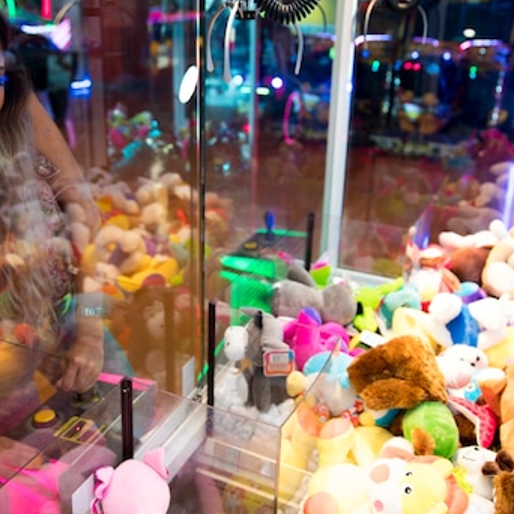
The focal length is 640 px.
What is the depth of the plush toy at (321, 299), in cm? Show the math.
Endpoints: (273, 290), (356, 301)
Physical size: about 24.6 cm
Size in the image = sqrt((356 - 273)^2 + (301 - 290)^2) = 84 px
Distance from the camera = focal length * physical size / size in the image = 640 * 24.6 / 84 = 187.4 cm
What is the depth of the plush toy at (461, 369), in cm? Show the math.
Endpoints: (462, 344), (462, 397)
Physical size: about 12.8 cm
Size in the image = 397 - 344 = 53 px
Distance from the camera = focal length * physical size / size in the image = 640 * 12.8 / 53 = 154.6 cm
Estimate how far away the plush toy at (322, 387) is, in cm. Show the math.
Endpoints: (286, 389), (354, 389)
Physical size: about 15.8 cm
Size in the image = 354 - 286 = 68 px
Distance from the camera = focal length * physical size / size in the image = 640 * 15.8 / 68 = 148.7 cm
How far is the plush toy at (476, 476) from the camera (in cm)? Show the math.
Endpoints: (475, 445), (475, 494)
Physical size: about 10.2 cm
Size in the image = 494 - 445 = 49 px
Distance from the camera = focal length * physical size / size in the image = 640 * 10.2 / 49 = 133.2 cm
